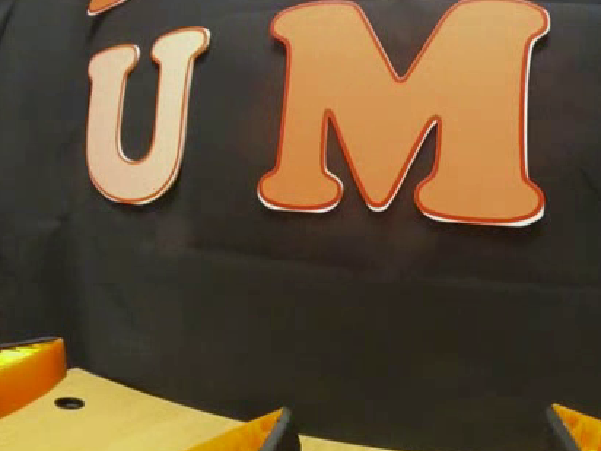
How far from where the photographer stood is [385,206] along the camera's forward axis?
0.546m

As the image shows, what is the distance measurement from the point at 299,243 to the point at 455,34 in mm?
354

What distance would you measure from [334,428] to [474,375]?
0.771ft

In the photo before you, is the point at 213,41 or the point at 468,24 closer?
the point at 468,24

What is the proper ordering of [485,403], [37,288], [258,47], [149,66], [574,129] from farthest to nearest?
1. [37,288]
2. [149,66]
3. [258,47]
4. [485,403]
5. [574,129]

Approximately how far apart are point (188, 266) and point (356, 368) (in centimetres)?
29.9

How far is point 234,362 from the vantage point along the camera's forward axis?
0.685 m

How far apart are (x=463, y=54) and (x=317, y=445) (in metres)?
0.634

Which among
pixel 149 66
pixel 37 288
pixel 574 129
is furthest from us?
pixel 37 288

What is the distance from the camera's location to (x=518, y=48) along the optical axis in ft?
1.489

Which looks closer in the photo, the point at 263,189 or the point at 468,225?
the point at 468,225

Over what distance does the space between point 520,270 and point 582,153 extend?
0.168m

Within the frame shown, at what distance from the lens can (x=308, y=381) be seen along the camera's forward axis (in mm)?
636

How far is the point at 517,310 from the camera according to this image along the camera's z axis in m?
0.495

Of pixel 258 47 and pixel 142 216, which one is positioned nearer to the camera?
pixel 258 47

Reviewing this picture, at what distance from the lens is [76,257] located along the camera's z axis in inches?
32.56

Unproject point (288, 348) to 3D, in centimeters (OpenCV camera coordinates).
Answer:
(-2.3, 19.4, 64.2)

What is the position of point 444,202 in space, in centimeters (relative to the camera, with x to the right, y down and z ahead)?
(16.2, -3.0, 51.2)

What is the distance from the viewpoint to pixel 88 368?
853 mm

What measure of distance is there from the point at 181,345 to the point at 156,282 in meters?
0.119

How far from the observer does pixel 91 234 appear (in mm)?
802

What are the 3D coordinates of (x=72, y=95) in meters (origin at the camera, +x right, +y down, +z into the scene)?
(-0.466, -0.275, 0.814)

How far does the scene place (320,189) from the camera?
583 millimetres
